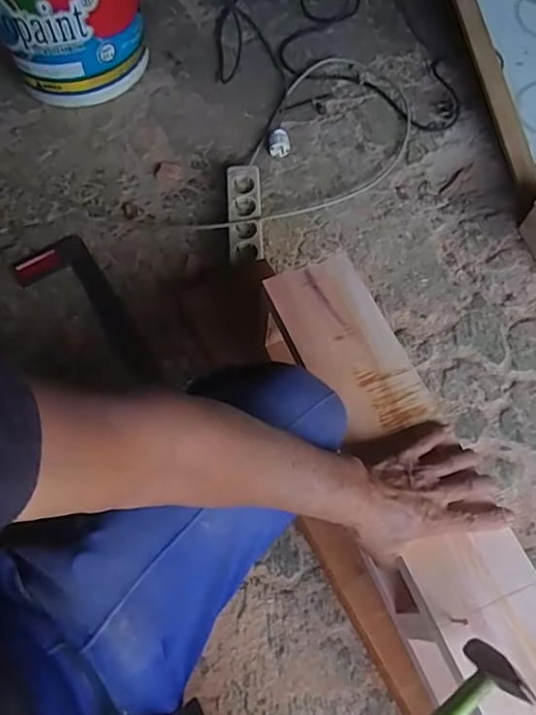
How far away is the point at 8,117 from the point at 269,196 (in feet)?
1.709

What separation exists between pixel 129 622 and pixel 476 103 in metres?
1.049

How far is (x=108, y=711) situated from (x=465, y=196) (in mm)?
954

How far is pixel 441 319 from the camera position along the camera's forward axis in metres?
0.891

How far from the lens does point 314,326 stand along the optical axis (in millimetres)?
622

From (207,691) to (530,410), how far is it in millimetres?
589

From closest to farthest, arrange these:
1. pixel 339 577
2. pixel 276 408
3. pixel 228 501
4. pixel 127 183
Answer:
pixel 228 501
pixel 276 408
pixel 339 577
pixel 127 183

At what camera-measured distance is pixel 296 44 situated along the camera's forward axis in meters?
1.120

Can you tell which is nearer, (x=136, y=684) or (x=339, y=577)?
(x=136, y=684)

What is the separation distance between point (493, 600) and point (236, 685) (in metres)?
0.334

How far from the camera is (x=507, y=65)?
104.5 cm

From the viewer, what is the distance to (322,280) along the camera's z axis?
25.58 inches

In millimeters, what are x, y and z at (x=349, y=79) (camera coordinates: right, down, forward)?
(152, -543, 1083)

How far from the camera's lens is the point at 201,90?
1066 millimetres

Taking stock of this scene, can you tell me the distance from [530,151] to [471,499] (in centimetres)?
73.1

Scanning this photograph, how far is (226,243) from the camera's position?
895mm

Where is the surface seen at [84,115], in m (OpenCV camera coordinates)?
(-0.355, -0.459, 1.014)

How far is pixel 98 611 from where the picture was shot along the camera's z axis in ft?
1.358

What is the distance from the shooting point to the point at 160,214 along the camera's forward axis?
3.093 feet

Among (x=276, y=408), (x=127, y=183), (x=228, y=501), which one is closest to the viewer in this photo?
(x=228, y=501)

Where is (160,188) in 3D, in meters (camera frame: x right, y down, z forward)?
(-0.198, -0.301, 0.965)

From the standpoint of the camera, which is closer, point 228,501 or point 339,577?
point 228,501
